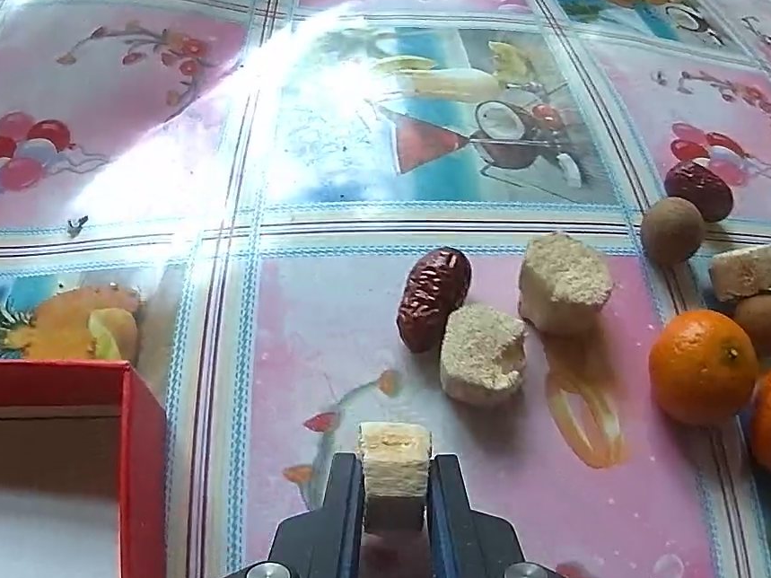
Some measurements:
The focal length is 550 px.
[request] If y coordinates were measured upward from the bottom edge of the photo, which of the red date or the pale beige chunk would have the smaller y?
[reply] The pale beige chunk
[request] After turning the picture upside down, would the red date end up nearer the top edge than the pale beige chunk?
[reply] No
